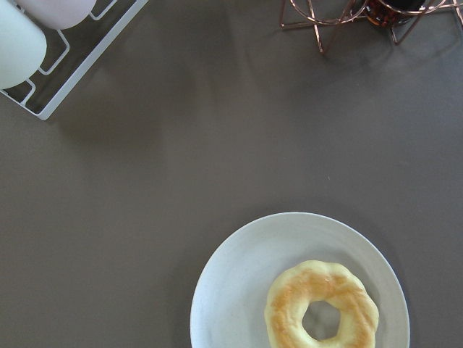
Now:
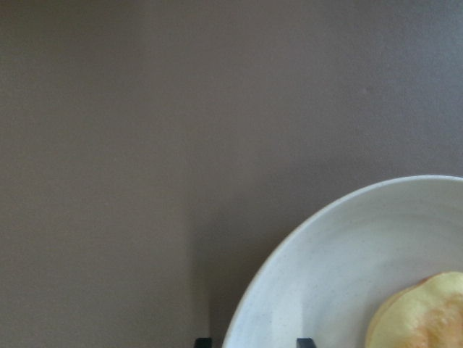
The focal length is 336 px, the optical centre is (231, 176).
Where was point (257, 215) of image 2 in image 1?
[218, 235]
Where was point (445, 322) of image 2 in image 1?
[301, 281]
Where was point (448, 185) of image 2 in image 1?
[304, 216]
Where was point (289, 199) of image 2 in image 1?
[234, 227]
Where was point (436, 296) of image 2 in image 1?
[299, 270]
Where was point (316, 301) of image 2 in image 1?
[247, 276]
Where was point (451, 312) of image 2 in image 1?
[305, 277]
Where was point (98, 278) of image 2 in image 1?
[144, 266]
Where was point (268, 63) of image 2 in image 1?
[222, 162]
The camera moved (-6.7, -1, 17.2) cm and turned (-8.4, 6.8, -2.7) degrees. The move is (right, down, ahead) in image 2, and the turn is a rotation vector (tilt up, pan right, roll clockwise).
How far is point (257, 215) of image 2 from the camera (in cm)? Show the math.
In image 1: (218, 235)
Lens distortion: small
Corrected for the turn = (218, 235) rotated by (8.4, -6.8, 2.7) degrees = (177, 184)
Parallax in x = 177 - 257 = -80 px
Pixels from centre = 177 - 231 = -54 px
Depth = (focal length · move right - pixels from centre · move ahead) / parallax = (336 · (-6.7) - (-54) · 17.2) / (-80) = (-2251.2 - (-928.8)) / (-80) = -1322.4 / (-80) = 16.5 cm
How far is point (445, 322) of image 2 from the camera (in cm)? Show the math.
In image 1: (301, 281)
Lens distortion: small
Corrected for the turn = (301, 281) rotated by (8.4, -6.8, 2.7) degrees = (255, 230)
Parallax in x = 255 - 445 = -190 px
Pixels from centre = 255 - 231 = 24 px
Depth = (focal length · move right - pixels from centre · move ahead) / parallax = (336 · (-6.7) - 24 · 17.2) / (-190) = (-2251.2 - 412.8) / (-190) = -2664 / (-190) = 14.0 cm
